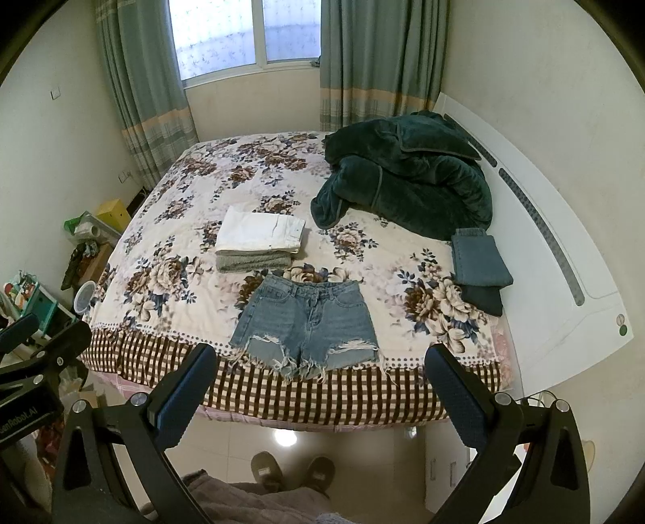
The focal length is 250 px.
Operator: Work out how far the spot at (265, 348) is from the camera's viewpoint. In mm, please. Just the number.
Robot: 743
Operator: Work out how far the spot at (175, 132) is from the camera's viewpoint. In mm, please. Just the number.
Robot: 1785
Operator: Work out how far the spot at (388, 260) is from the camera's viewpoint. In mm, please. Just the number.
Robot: 973
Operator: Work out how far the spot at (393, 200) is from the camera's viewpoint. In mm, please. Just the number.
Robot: 1005
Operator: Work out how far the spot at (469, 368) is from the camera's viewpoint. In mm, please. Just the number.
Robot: 683
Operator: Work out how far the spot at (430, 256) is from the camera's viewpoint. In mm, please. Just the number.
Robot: 989
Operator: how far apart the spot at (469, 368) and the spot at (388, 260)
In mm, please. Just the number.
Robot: 526
